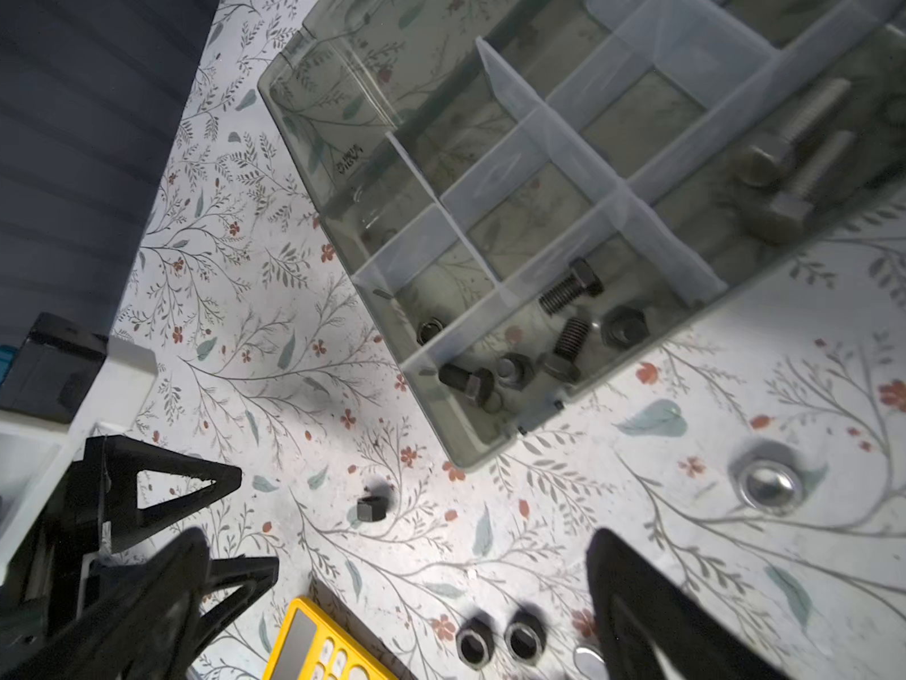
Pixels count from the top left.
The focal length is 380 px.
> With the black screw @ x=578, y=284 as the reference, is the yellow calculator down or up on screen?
Down.
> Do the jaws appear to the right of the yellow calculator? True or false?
True.
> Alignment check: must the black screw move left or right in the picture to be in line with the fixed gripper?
Left.
